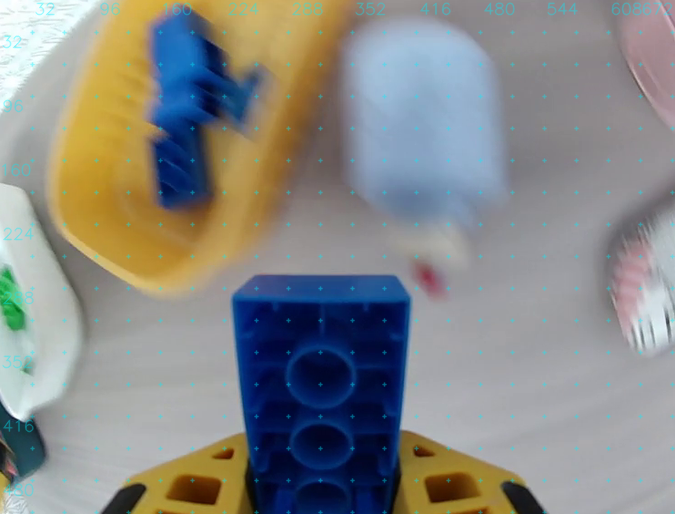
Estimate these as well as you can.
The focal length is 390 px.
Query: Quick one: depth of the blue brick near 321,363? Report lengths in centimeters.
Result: It's 6.3 cm away.
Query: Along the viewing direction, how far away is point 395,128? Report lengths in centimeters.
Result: That's 11.5 cm.
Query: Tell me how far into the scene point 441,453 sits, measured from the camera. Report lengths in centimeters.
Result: I'd estimate 7.5 cm.
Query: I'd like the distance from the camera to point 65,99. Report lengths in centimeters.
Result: It's roughly 28.4 cm from the lens.
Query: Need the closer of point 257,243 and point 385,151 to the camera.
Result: That would be point 385,151.
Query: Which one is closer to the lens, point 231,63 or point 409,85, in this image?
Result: Point 409,85 sits closer.
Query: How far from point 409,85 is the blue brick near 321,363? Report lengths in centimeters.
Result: About 9.0 cm, straight-line.
